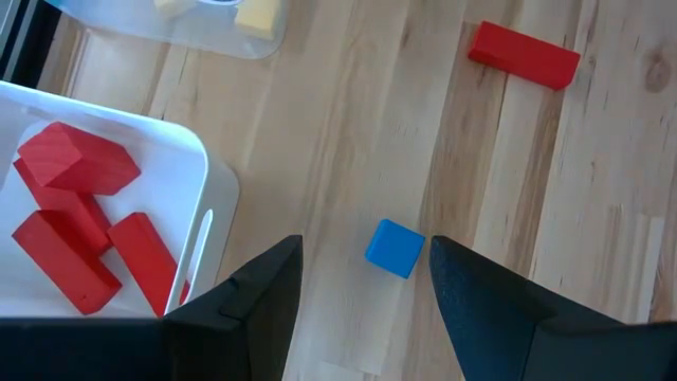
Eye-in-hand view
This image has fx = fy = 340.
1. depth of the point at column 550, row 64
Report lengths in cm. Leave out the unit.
25.2
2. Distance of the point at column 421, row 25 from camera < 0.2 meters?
no
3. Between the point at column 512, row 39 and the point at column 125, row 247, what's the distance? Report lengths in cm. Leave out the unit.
32.1
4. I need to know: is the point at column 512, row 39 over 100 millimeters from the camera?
yes
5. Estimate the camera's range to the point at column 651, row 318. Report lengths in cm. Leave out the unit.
24.5
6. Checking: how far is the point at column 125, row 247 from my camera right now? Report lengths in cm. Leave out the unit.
24.2
